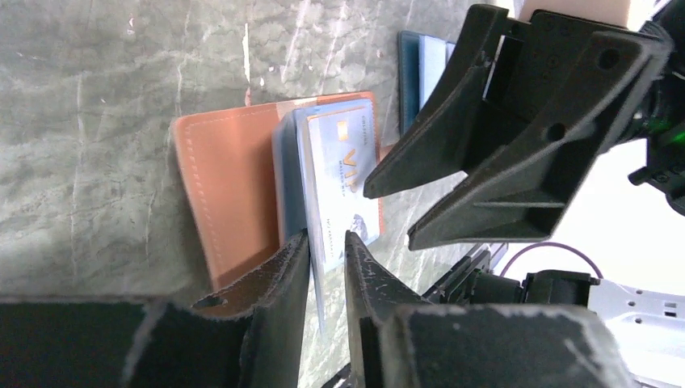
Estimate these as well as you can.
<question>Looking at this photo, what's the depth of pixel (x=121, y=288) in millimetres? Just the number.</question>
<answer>125</answer>
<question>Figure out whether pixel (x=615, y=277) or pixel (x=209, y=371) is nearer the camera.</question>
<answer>pixel (x=209, y=371)</answer>
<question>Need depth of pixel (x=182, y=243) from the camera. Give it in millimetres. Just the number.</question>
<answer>142</answer>
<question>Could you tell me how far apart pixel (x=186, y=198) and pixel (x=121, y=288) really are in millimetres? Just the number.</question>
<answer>40</answer>
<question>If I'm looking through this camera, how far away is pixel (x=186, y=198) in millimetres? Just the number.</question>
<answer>141</answer>
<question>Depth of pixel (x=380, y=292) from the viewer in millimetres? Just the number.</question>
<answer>82</answer>
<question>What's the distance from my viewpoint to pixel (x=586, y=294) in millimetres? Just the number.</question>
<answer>390</answer>
